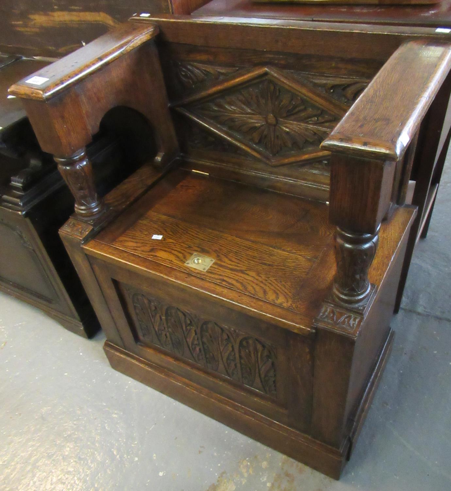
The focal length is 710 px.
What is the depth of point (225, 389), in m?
2.048
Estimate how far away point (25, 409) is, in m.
2.229
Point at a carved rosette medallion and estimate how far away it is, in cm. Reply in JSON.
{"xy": [266, 116], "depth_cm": 196.3}
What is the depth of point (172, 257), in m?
1.890
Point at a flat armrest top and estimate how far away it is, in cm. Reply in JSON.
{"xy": [83, 61], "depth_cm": 180.0}
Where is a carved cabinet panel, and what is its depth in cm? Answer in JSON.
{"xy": [204, 342], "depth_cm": 199.3}
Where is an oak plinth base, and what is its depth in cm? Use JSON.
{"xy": [250, 418], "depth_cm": 202.9}
